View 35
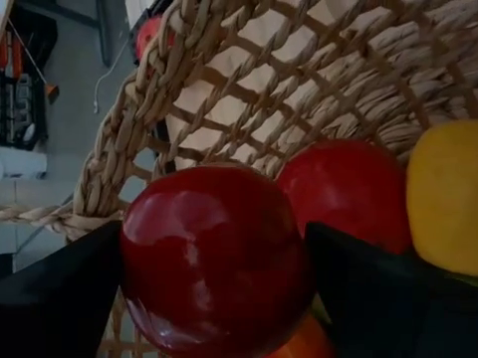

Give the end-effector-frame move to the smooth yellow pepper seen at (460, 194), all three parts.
right: 109 mm, up: 2 mm, forward: 35 mm
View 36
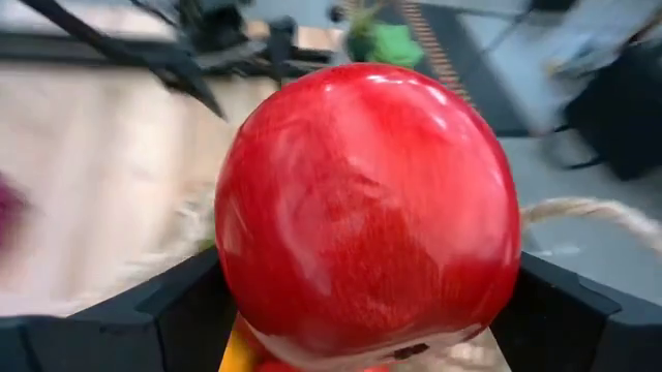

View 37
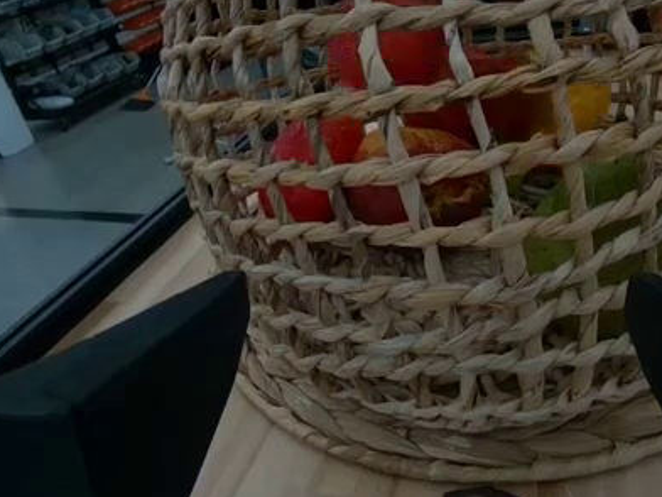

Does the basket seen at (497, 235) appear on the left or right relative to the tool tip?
right
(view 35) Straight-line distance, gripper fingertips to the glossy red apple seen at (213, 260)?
27 mm
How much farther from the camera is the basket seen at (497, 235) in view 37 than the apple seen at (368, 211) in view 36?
111 mm
